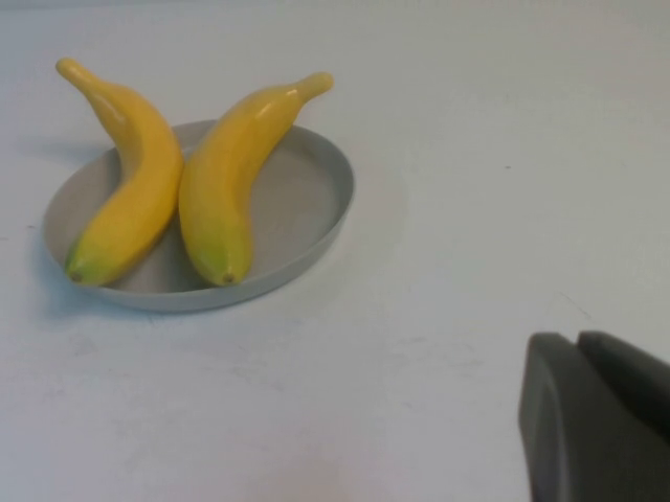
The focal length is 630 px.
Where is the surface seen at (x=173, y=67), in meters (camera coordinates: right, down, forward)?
(-0.158, -0.195, 0.631)

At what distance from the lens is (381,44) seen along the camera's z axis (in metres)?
0.645

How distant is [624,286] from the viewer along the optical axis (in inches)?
14.04

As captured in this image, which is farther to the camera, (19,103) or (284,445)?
(19,103)

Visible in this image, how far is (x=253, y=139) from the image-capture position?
1.382 ft

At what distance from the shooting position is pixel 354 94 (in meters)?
0.561

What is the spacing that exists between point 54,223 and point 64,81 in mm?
270

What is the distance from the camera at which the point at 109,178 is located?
1.477 feet

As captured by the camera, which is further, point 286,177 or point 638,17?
point 638,17

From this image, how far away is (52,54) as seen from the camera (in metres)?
0.669

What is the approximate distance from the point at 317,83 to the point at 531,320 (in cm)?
24.4

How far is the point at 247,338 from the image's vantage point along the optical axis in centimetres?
34.3

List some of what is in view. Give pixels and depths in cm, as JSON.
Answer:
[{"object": "grey plate", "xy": [325, 204], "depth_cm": 42.9}]

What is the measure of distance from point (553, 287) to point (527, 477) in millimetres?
124

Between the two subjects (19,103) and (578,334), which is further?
(19,103)

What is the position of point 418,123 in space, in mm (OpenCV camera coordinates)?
(69, -114, 514)

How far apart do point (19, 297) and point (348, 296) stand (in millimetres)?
193

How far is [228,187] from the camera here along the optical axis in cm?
37.2
